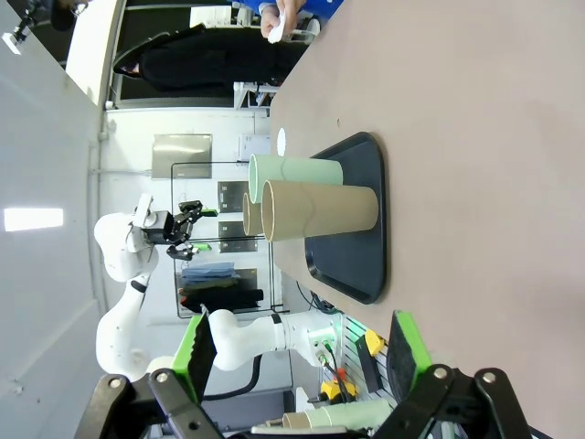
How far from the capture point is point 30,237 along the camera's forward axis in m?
2.082

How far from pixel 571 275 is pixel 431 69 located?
0.877ft

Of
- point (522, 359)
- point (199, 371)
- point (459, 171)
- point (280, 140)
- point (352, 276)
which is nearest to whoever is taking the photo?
point (199, 371)

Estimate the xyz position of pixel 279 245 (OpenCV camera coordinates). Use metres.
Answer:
(-0.053, 0.047, 1.078)

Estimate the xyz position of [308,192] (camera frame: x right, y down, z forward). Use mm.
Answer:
(17, -51, 436)

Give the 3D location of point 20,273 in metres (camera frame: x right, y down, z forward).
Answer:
(-2.079, 0.317, 1.882)

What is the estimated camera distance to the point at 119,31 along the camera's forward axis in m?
3.589

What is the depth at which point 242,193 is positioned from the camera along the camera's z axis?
4.307m

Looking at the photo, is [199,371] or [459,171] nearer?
[199,371]

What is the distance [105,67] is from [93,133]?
2.974ft

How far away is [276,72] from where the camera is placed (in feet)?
7.723

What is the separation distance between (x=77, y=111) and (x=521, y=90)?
391.0 centimetres

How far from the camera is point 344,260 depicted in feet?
1.923

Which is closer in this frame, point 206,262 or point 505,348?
point 505,348

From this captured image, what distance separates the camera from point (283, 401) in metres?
4.764

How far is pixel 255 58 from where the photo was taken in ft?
7.136

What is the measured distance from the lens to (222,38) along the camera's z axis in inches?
80.21

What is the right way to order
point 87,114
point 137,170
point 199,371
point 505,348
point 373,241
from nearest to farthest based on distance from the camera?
point 199,371
point 505,348
point 373,241
point 87,114
point 137,170

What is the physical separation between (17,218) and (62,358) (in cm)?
142.6

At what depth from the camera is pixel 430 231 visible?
36.4 centimetres

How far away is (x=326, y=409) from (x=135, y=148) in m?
4.204

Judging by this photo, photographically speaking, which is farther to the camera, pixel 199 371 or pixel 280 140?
pixel 280 140

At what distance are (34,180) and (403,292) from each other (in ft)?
9.521
